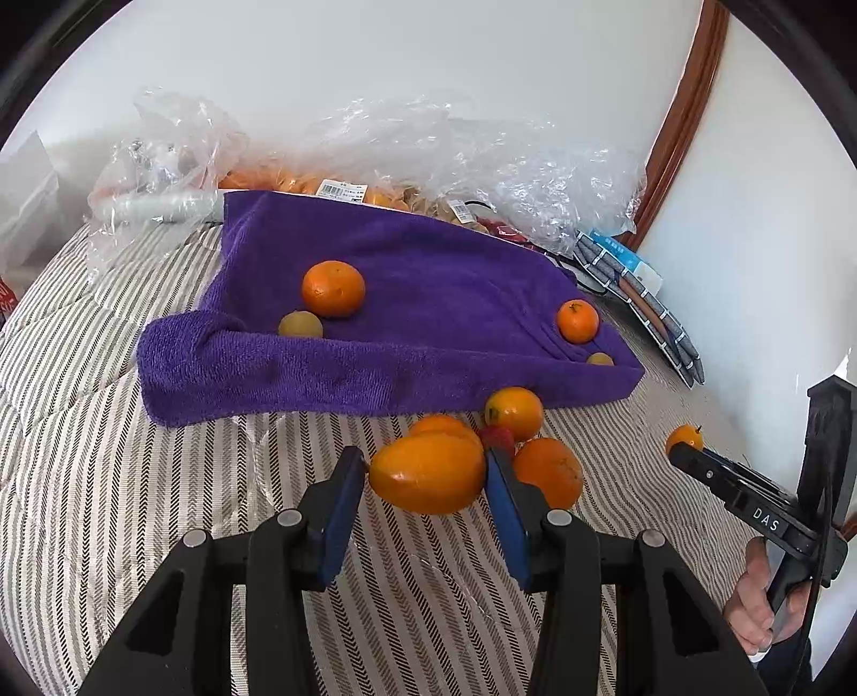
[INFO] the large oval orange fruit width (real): 4 centimeters
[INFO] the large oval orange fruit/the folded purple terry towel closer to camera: The large oval orange fruit
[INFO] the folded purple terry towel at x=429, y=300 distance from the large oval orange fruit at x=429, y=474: 18 centimeters
